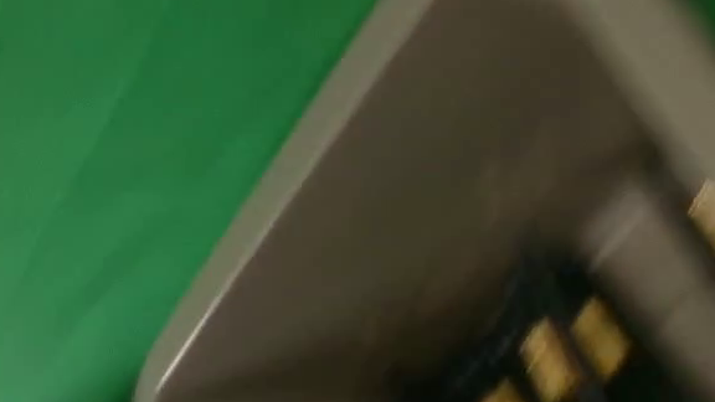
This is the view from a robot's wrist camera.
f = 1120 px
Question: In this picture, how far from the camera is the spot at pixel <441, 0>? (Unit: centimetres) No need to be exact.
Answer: 24 cm

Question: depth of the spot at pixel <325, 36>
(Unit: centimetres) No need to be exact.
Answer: 26 cm

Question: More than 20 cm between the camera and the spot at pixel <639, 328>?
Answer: Yes

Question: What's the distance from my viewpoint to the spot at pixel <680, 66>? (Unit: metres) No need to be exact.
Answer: 0.19 m

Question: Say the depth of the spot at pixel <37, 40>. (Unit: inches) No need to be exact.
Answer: 9 in

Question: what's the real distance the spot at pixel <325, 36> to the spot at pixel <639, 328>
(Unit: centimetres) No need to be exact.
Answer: 11 cm

